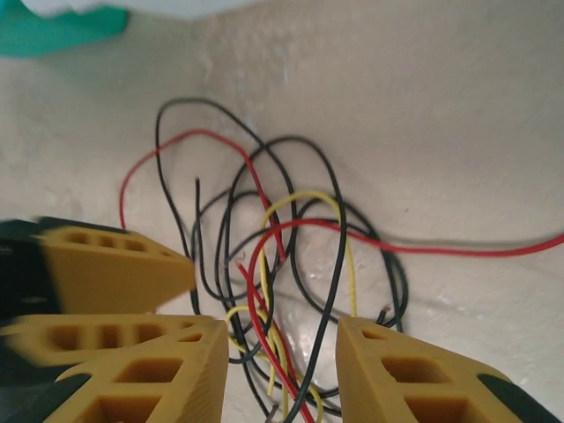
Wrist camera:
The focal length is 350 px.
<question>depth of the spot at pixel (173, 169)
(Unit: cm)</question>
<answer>It's roughly 28.7 centimetres from the lens.</answer>
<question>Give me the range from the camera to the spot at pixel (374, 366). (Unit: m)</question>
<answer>That's 0.067 metres.</answer>
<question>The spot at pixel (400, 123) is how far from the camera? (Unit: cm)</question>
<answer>It's roughly 19.2 centimetres from the lens.</answer>
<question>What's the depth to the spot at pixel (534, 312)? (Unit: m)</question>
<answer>Looks like 0.161 metres.</answer>
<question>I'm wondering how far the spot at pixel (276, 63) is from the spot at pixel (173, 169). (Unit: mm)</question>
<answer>Looks like 121 millimetres.</answer>
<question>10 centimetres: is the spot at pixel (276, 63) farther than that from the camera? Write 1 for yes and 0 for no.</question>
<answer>1</answer>
